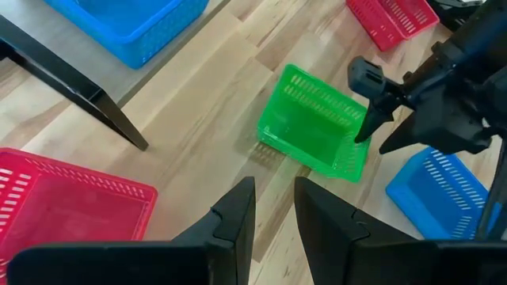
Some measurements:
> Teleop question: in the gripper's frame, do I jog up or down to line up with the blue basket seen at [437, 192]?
down
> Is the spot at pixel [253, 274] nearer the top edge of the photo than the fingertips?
no
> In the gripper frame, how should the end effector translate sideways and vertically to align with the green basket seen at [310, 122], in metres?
right 0.077 / down 0.050
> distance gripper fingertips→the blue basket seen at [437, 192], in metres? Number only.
0.442
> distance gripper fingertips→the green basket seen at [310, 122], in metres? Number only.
0.312
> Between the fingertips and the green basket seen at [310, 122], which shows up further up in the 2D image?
the green basket seen at [310, 122]
